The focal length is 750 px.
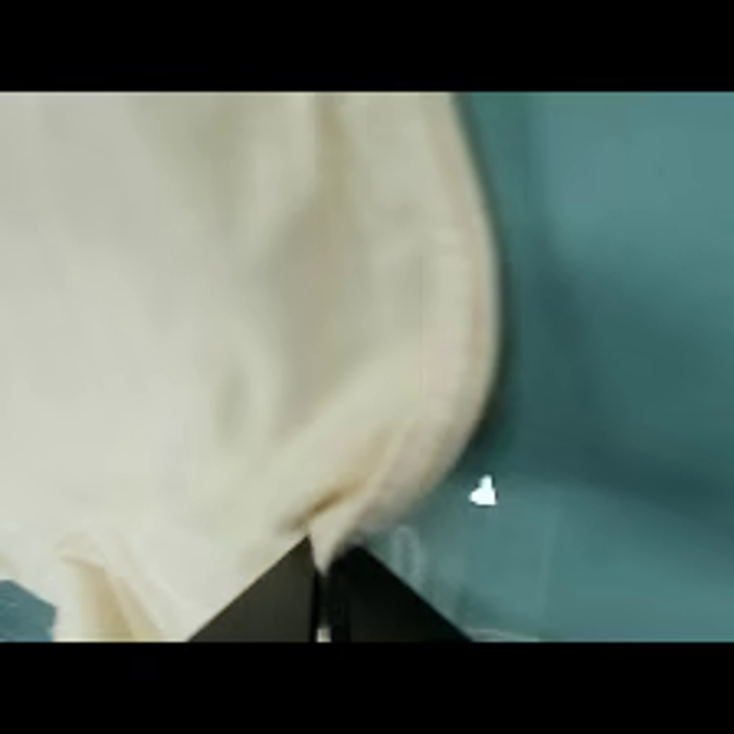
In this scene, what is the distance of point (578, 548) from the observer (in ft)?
0.545

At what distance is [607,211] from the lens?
0.123 meters

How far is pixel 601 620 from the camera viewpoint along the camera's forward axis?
6.82 inches

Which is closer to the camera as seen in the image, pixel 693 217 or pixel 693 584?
pixel 693 217

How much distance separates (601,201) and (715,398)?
0.130ft

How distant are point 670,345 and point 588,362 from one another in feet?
0.050

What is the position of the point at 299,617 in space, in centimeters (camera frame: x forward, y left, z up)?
(14.3, 0.4, -4.0)

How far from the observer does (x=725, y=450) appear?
5.25 inches

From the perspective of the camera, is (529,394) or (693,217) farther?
(529,394)

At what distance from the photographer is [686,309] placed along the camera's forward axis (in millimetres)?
124

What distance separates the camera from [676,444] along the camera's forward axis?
5.46 inches

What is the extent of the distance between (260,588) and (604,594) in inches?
3.05

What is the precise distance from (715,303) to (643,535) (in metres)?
0.054

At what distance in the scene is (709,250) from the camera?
11.7 cm

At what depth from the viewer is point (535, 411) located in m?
0.154

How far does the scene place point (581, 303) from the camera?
0.135 m

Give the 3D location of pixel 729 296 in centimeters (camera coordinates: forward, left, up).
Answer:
(11.9, -6.5, 1.8)

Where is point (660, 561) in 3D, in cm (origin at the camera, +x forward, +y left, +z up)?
(15.4, -7.0, -3.2)

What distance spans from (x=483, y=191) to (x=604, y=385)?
43mm
